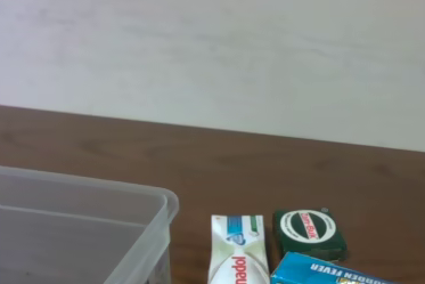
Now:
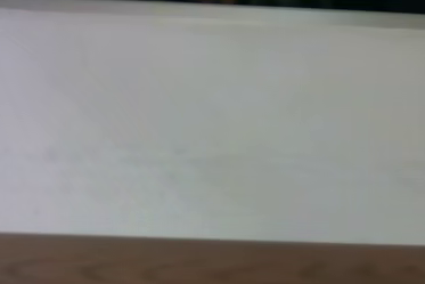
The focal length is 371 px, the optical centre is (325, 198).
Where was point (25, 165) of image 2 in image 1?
[16, 26]
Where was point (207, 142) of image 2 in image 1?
[219, 12]
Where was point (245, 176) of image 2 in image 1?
[258, 57]
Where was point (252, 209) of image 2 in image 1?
[264, 97]
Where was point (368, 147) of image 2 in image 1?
[397, 34]
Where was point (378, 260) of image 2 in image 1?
[394, 162]
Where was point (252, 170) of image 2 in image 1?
[266, 51]
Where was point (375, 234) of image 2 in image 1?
[393, 136]
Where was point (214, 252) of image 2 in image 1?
[221, 140]
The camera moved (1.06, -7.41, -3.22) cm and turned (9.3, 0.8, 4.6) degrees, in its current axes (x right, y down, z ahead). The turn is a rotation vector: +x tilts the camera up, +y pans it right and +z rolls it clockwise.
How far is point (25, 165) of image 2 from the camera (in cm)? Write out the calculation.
Match in image 1: (16, 26)
Lens distortion: too large to triangulate
Depth: about 59.9 cm
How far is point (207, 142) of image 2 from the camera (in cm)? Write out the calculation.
Match in image 1: (219, 12)
Lens distortion: small
Without the rotation = (219, 12) rotated by (-9.3, -0.8, -4.6) degrees = (209, 90)
Shift in y = 90 - 142 = -52 px
Pixels from centre = 90 - 198 = -108 px
Depth = (focal length * move down - pixels from centre * move ahead) / shift = (371 * (-7.41) - (-108) * (-3.22)) / (-52) = (-2749.11 - 347.76) / (-52) = -3096.87 / (-52) = 59.6 cm
